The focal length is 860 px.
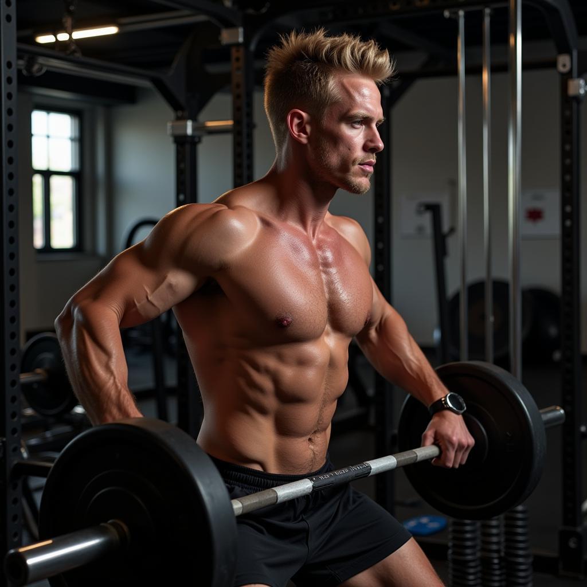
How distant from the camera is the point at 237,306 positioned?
5.49 ft

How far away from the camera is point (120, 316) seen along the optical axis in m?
1.58

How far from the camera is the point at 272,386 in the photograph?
1.70 metres

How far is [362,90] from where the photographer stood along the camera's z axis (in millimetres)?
1743

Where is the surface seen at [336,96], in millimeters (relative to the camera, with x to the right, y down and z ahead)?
(86, -398, 1729)

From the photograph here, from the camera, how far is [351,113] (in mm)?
1721

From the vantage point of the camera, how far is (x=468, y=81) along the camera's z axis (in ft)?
28.5

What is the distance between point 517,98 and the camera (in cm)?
251

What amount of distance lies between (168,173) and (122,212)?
2.76ft

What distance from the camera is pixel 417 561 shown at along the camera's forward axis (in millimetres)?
1868

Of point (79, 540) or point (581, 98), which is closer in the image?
point (79, 540)

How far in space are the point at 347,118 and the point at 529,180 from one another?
276 inches

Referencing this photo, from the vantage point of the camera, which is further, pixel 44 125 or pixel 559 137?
pixel 44 125

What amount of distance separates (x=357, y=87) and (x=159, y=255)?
533 mm

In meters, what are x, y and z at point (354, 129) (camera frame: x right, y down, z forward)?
(0.12, -0.33, 1.73)

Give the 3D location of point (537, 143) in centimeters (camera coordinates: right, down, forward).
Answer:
(236, -145, 827)

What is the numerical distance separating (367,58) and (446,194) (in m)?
7.17

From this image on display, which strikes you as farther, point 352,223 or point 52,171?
point 52,171

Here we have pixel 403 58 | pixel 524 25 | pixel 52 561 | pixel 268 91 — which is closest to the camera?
pixel 52 561

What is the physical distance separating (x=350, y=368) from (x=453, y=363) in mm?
3830

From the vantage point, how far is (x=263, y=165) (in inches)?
380

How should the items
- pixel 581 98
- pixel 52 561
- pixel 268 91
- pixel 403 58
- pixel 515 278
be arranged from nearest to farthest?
1. pixel 52 561
2. pixel 268 91
3. pixel 515 278
4. pixel 581 98
5. pixel 403 58

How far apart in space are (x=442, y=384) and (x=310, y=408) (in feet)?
1.31
